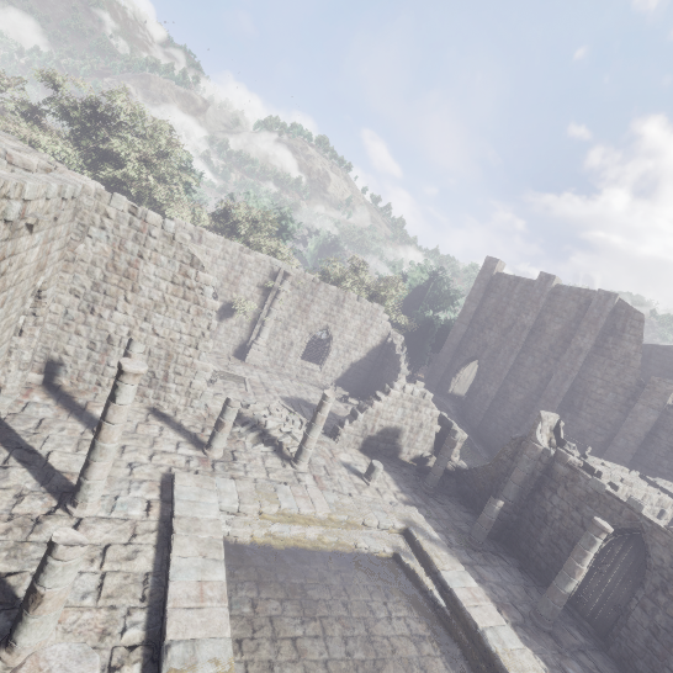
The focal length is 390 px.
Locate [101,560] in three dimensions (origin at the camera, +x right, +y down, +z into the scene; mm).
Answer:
(-5078, 4872, 8523)

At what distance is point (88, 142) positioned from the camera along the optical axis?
2321 cm

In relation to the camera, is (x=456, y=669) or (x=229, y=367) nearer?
(x=456, y=669)

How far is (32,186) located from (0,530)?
282 inches

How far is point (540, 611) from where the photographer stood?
1220 centimetres

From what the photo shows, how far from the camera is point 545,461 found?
16215mm

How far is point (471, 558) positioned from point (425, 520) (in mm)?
2175

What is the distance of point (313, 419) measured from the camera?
50.2 ft

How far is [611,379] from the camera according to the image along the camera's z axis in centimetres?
2490

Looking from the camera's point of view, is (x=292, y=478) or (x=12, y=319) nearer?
(x=12, y=319)

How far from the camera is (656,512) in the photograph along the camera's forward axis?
16769 mm

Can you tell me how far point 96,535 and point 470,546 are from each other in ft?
42.9

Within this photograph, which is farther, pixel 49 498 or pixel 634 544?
pixel 634 544

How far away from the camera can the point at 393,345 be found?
29.3 m

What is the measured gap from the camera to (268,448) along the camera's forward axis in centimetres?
1590

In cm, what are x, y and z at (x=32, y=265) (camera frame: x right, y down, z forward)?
(-763, -176, 1025)

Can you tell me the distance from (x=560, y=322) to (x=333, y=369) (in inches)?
658

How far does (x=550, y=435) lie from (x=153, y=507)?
15932 mm

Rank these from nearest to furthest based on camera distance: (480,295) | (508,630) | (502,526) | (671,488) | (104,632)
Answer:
(104,632) < (508,630) < (502,526) < (671,488) < (480,295)

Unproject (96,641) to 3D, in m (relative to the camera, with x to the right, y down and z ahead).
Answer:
(-4.25, 5.44, 6.93)

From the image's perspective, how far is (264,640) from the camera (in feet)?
27.7

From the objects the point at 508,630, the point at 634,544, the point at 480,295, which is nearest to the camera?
the point at 508,630

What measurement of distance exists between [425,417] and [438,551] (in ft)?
27.1
